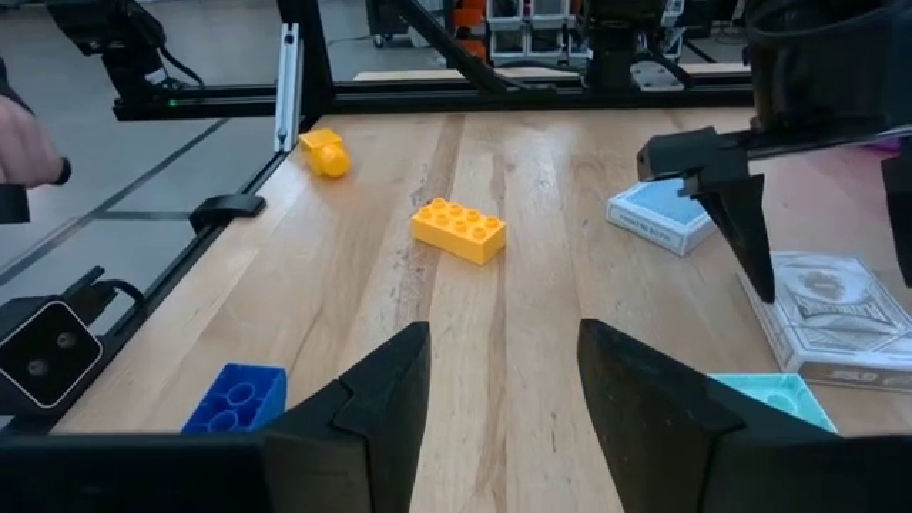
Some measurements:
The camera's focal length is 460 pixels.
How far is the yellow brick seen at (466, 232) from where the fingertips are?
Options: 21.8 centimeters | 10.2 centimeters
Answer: 21.8 centimeters
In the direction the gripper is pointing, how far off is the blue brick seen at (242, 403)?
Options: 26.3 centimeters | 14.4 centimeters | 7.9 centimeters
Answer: 7.9 centimeters
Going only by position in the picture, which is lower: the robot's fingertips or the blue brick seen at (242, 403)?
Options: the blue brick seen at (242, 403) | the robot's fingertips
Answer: the blue brick seen at (242, 403)
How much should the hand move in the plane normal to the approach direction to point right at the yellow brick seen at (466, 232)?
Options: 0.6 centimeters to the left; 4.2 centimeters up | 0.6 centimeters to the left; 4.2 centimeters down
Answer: 0.6 centimeters to the left; 4.2 centimeters down
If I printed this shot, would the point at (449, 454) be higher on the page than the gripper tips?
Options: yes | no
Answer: no
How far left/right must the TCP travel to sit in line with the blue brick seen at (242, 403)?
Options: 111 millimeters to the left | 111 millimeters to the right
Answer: 111 millimeters to the left
